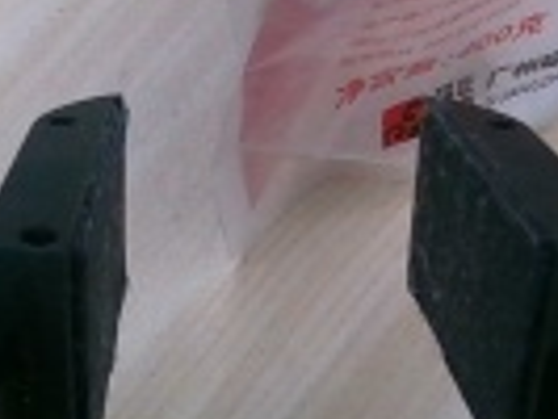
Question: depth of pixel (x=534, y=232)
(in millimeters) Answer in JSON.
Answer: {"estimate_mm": 81}

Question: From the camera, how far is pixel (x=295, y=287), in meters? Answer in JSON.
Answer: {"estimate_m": 0.167}

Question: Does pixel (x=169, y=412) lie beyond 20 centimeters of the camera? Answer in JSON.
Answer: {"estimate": false}

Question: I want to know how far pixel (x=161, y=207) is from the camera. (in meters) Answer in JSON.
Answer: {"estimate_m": 0.171}

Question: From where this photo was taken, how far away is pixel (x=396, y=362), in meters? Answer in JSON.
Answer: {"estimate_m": 0.162}

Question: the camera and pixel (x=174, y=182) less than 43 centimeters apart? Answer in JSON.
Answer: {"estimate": true}

